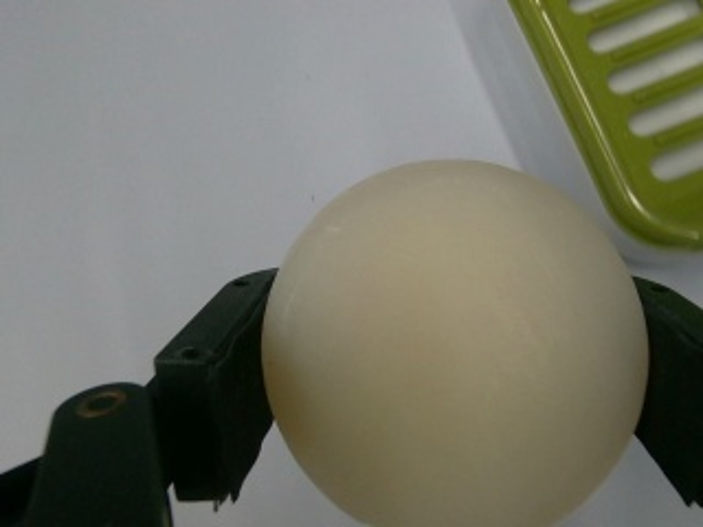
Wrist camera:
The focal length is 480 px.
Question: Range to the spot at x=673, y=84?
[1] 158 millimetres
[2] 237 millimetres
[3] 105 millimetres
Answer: 1

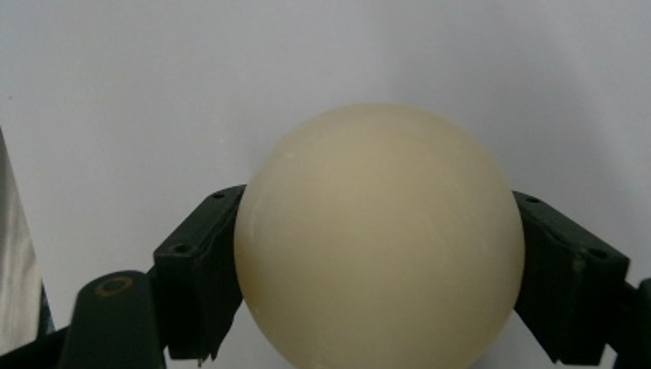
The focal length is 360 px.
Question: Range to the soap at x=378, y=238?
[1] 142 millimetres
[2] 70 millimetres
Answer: 2

